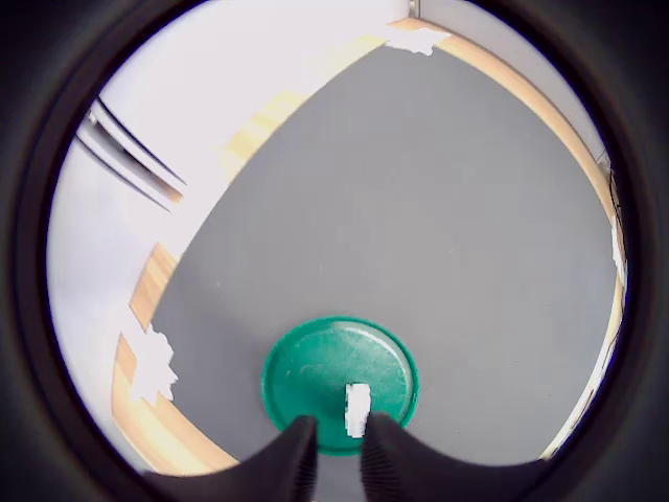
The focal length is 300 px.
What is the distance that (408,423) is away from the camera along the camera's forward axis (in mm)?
136

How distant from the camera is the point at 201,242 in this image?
171 mm

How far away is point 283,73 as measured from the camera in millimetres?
175

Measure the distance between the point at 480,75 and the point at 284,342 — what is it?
0.282 meters

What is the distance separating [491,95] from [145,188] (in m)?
0.281

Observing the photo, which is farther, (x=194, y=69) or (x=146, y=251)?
(x=146, y=251)

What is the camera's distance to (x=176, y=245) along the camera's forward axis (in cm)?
17.3

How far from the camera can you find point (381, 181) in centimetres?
16.8

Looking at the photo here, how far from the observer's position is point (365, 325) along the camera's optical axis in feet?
0.492

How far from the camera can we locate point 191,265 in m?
0.169

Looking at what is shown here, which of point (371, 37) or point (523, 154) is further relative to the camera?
point (371, 37)

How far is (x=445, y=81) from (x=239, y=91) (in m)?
0.164

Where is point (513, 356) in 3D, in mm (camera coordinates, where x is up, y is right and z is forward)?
(-62, 112, 141)

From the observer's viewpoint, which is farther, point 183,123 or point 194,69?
point 183,123

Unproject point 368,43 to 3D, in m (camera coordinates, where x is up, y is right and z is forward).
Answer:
(0.208, 0.030, 0.196)

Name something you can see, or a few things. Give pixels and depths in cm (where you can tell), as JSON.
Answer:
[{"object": "lid", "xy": [315, 366], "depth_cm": 14.9}, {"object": "terminal", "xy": [359, 408]}]

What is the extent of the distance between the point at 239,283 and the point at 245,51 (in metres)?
0.153

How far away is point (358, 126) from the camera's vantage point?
176 mm
